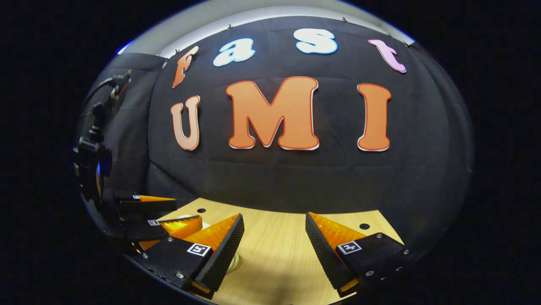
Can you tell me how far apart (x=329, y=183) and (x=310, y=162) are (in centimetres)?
12.7

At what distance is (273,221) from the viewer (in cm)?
58.8

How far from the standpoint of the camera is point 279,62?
0.380 metres

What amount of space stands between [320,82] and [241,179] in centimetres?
54.0

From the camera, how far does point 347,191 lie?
499mm

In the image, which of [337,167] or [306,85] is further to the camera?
[337,167]

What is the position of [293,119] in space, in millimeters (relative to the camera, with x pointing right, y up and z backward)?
(84, 173, -436)

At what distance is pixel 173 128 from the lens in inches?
25.01

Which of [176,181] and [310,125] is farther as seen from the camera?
[176,181]

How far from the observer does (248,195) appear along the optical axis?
2.120 feet

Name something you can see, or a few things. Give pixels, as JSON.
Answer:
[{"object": "suitcase", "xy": [233, 259]}]

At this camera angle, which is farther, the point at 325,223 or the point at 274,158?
the point at 274,158

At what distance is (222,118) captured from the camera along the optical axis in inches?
20.25

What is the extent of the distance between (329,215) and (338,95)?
582 mm

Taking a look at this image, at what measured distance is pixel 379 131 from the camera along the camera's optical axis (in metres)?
0.371

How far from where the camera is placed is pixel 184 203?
2.561 feet

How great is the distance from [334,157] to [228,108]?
45.0cm

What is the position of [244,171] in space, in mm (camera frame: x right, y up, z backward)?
(-98, -29, -584)
